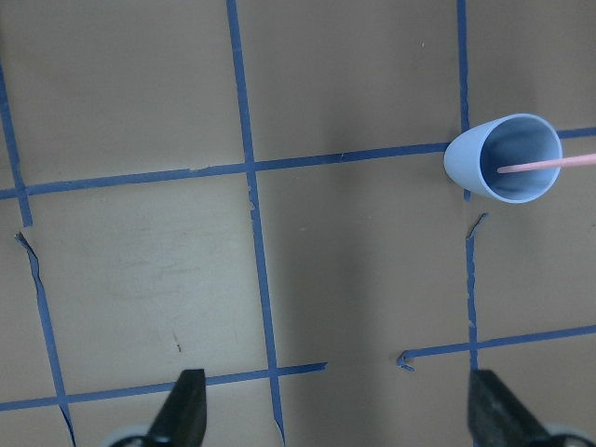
[request] Say whether the arm needs to shift left or right to align with the pale pink chopstick. Return JSON.
[reply] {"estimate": "right"}
[request] How far forward of the tool tip is the pale pink chopstick, along the tool axis? In meters, please. Round it. Return JSON.
[reply] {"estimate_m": 0.22}
[request] in gripper frame, up/down to the pale pink chopstick? In meters, please. Round it. Return JSON. Count down as positive.
[reply] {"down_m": -0.09}
